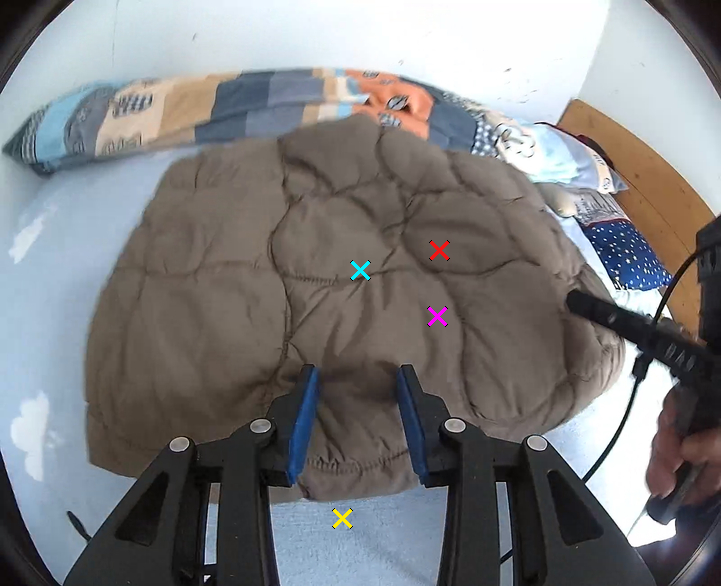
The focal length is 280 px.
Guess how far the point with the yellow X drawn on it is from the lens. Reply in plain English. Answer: Somewhere near 14.1 centimetres.
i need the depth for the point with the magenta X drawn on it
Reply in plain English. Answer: 15.4 centimetres or so.
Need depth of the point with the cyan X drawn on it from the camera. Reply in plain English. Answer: 16.4 centimetres.
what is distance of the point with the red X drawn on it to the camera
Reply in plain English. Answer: Looks like 17.9 centimetres.
